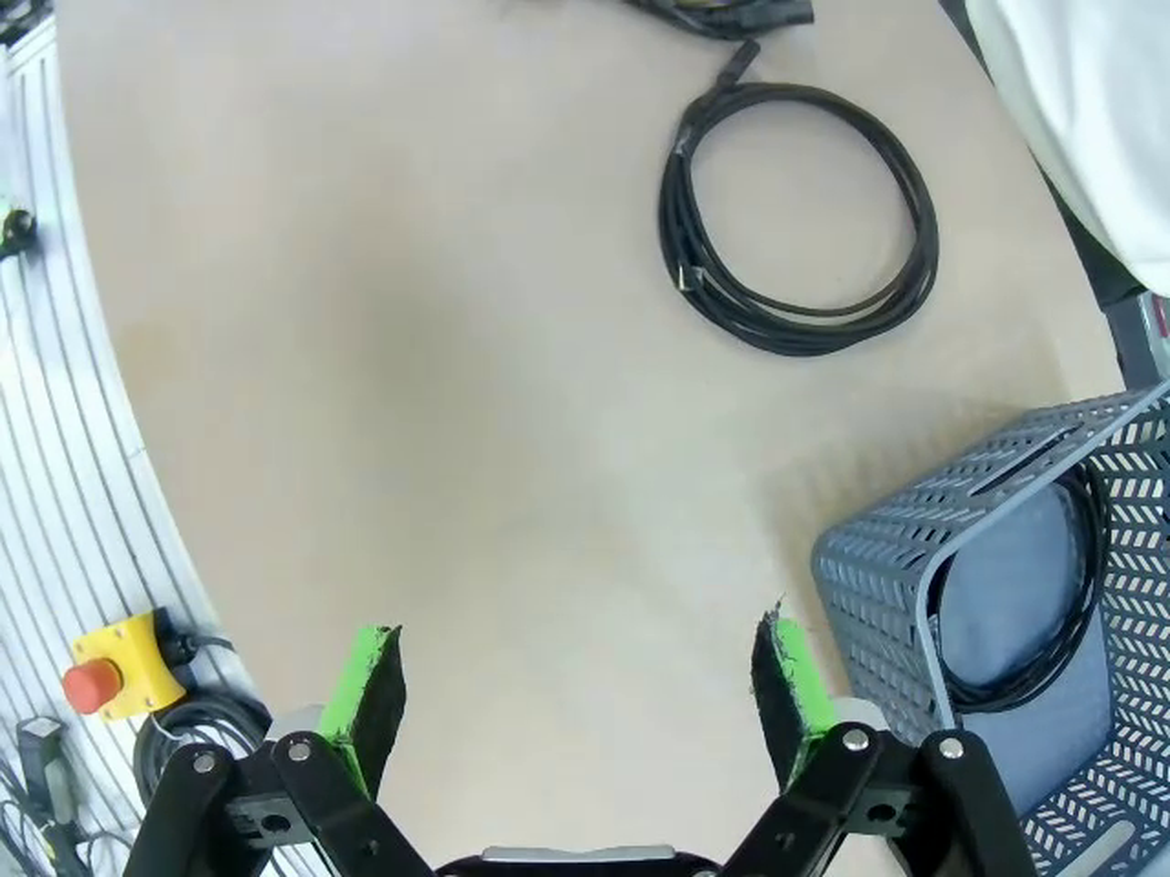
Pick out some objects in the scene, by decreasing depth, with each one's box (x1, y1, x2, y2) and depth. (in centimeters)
1. coiled black cable: [133, 692, 271, 804], 43.6 cm
2. gray plastic basket: [814, 382, 1170, 875], 35.9 cm
3. coiled black cable: [931, 464, 1112, 714], 33.6 cm
4. coiled black cable: [658, 42, 940, 356], 32.9 cm

